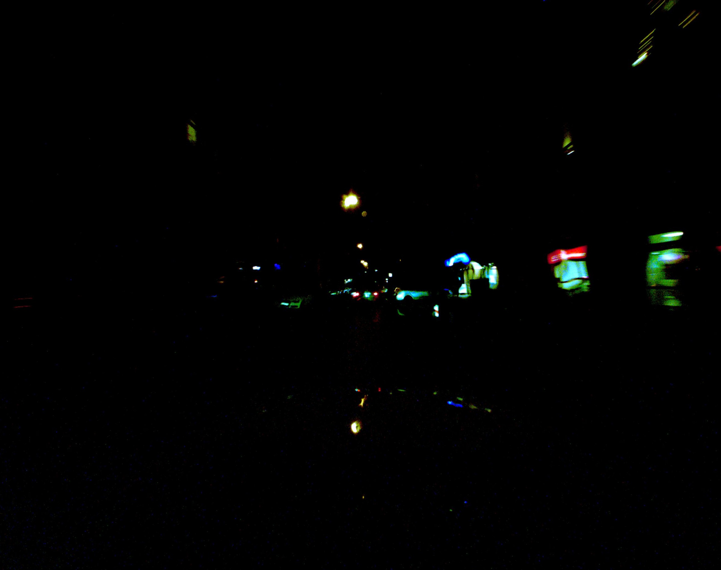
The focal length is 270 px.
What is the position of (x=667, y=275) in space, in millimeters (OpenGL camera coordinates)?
(11189, 308, -10006)

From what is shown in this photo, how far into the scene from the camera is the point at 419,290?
2166 centimetres

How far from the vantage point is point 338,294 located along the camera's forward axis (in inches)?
1621

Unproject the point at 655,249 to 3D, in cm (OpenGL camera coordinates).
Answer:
(1087, 125, -1011)

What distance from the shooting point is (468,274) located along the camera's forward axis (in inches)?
1055

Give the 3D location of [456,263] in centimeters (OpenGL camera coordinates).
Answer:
(1105, 234, -3265)

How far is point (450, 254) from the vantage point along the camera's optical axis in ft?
137

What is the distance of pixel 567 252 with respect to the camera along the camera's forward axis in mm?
14496

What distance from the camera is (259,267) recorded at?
21.3 m

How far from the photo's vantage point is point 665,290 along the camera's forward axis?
1046 centimetres

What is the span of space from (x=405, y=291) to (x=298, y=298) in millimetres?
8607

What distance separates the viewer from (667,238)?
9735mm

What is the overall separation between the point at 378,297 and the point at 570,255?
1223cm

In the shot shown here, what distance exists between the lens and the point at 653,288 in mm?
10197
